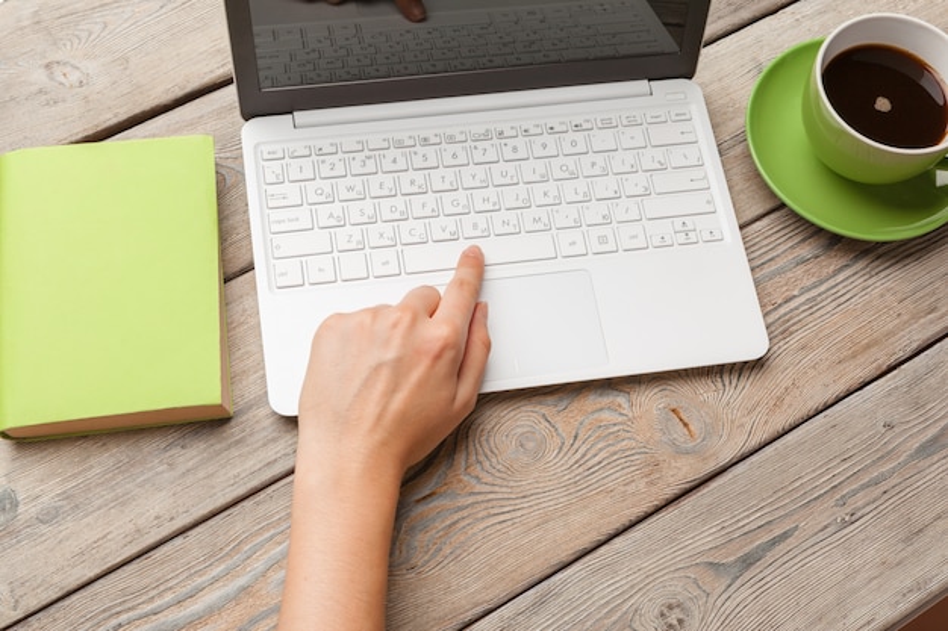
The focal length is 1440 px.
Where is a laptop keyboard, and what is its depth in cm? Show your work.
Location: (485, 197)
Edges: (267, 215), (707, 179)
Size in the image = sqrt((707 - 267)^2 + (215 - 179)^2) = 441 px
Actual size: about 27.1 cm
Distance = focal length * actual size / size in the image = 1440 * 27.1 / 441 = 88.5 cm
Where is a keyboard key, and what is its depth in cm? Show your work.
Location: (679, 206)
Edges: (642, 209), (714, 203)
Size in the image = sqrt((714 - 642)^2 + (209 - 203)^2) = 72 px
Actual size: about 4.4 cm
Distance = focal length * actual size / size in the image = 1440 * 4.4 / 72 = 88.0 cm
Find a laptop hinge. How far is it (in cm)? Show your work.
Location: (468, 105)
Edges: (293, 120), (650, 87)
Size in the image = sqrt((650 - 293)^2 + (120 - 87)^2) = 359 px
Actual size: about 22.3 cm
Distance = focal length * actual size / size in the image = 1440 * 22.3 / 359 = 89.4 cm
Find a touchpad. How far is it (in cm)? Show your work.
Location: (542, 326)
Edges: (491, 338), (597, 313)
Size in the image = sqrt((597 - 491)^2 + (338 - 313)^2) = 109 px
Actual size: about 6.5 cm
Distance = focal length * actual size / size in the image = 1440 * 6.5 / 109 = 85.9 cm
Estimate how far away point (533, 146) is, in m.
0.893
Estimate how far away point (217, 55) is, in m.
0.924
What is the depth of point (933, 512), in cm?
85.6
